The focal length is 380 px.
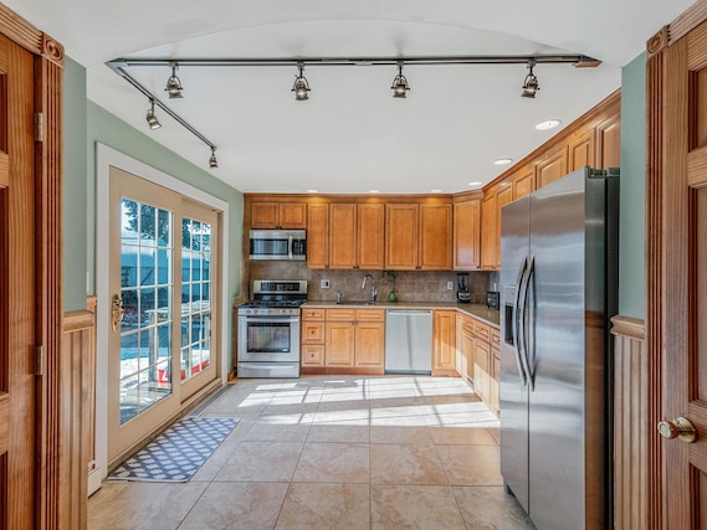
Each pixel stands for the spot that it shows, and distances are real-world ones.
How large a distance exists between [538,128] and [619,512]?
7.25ft

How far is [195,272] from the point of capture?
3964mm

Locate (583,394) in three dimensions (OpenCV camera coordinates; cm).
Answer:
(95, 53, 156)

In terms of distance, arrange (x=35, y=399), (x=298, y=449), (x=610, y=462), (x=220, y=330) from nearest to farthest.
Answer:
(x=35, y=399) < (x=610, y=462) < (x=298, y=449) < (x=220, y=330)

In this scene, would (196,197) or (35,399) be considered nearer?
(35,399)

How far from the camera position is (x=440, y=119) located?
2.46 meters

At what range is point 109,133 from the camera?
2443 millimetres

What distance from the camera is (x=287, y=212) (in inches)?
202

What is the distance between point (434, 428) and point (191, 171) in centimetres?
320

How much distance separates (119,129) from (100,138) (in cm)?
22

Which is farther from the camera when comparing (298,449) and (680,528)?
(298,449)

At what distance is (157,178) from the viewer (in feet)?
9.80

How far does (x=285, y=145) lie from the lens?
3.06m

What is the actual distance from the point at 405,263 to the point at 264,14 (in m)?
4.04

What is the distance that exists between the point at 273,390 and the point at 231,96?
320 cm

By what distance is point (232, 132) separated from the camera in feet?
9.05

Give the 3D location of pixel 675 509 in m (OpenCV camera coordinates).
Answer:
(0.91, 0.70, 1.07)

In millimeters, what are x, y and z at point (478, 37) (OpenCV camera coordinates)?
(523, -947, 1585)

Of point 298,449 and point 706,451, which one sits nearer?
point 706,451

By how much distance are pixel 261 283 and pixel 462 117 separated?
3673 millimetres

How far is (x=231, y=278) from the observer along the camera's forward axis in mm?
4793

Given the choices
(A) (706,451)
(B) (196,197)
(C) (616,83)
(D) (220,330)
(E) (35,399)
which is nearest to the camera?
(A) (706,451)

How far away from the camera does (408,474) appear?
2.54m
